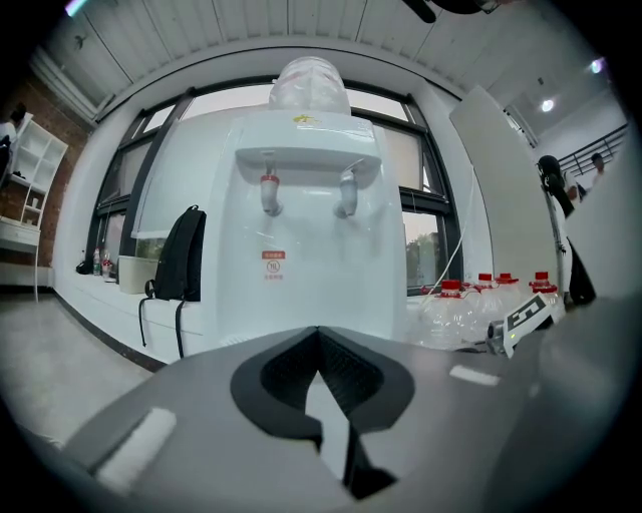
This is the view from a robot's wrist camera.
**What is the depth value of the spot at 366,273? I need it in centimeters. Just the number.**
22.5

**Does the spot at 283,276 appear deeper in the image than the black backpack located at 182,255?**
no

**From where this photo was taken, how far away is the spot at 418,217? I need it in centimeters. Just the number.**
113.3

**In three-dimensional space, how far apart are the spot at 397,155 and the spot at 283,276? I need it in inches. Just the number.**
59.9

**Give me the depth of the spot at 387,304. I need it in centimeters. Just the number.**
20.4

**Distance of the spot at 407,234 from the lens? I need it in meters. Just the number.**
1.135

